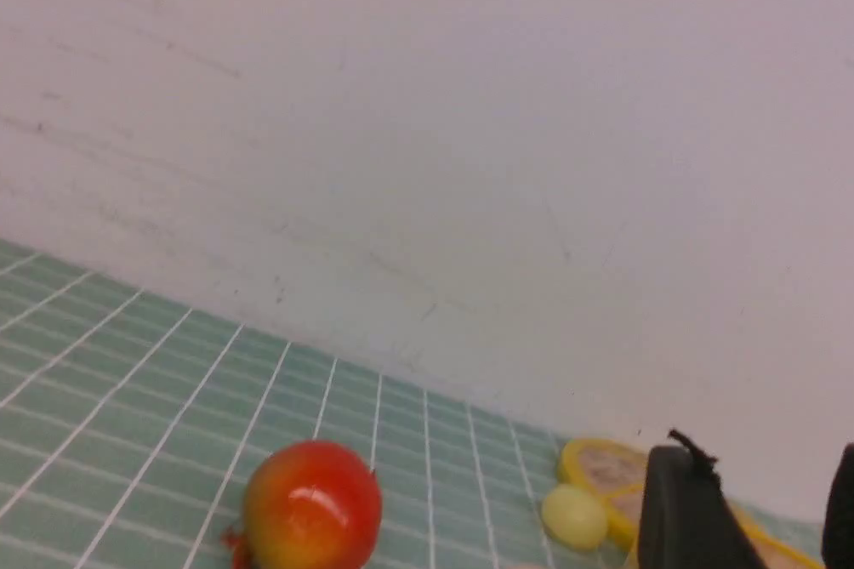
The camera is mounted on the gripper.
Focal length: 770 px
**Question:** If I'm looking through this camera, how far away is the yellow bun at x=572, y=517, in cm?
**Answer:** 55.5cm

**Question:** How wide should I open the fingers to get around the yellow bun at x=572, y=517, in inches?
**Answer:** 2.1in

